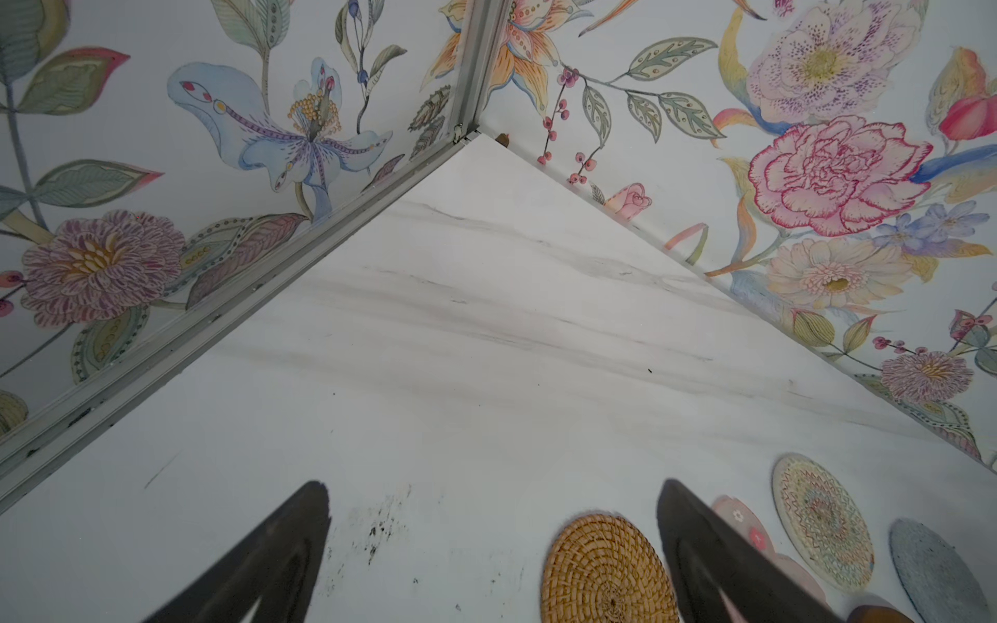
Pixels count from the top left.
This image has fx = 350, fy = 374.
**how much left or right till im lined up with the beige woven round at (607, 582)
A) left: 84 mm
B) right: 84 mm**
B

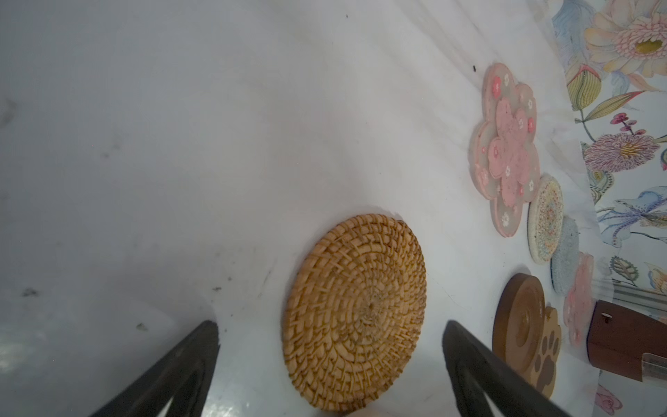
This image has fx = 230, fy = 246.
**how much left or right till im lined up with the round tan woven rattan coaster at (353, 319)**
right: 14 mm

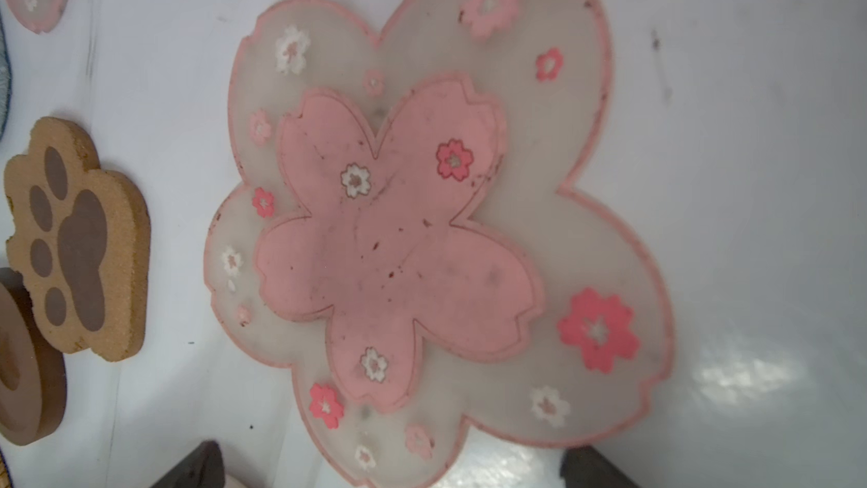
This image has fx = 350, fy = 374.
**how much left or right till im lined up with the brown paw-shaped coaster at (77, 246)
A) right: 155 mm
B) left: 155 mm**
B

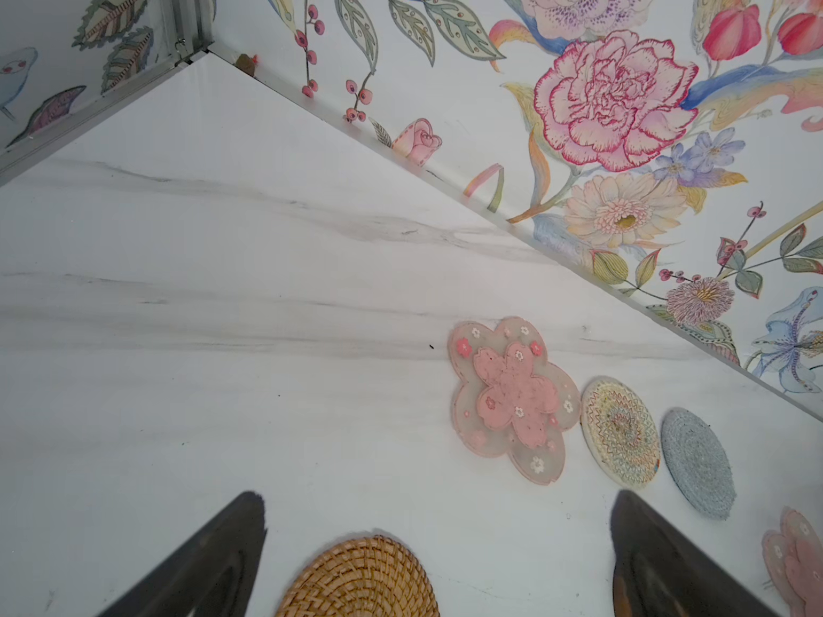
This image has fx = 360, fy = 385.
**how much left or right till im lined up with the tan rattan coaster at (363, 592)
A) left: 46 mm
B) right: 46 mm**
A

